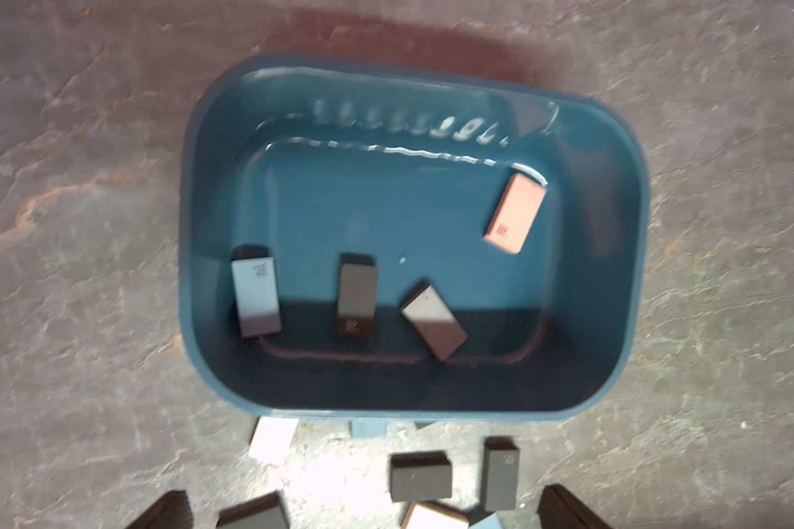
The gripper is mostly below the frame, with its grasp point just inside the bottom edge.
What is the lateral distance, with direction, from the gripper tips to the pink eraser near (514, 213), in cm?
Right: 10 centimetres

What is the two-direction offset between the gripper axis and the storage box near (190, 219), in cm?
Left: 8 centimetres, up: 5 centimetres

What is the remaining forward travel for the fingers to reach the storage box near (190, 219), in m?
0.10 metres

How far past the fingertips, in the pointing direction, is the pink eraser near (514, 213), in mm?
179 millimetres

